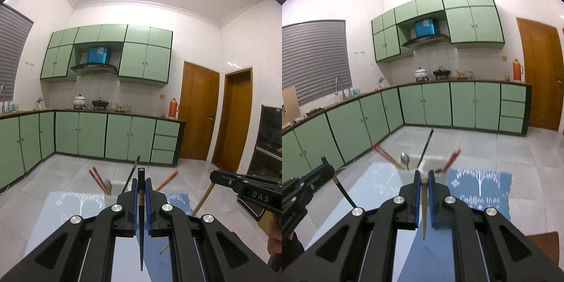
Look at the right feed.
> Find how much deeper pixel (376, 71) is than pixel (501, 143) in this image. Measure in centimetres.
77 centimetres
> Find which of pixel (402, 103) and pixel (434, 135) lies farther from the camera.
Pixel (402, 103)
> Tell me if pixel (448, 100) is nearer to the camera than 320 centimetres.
Yes
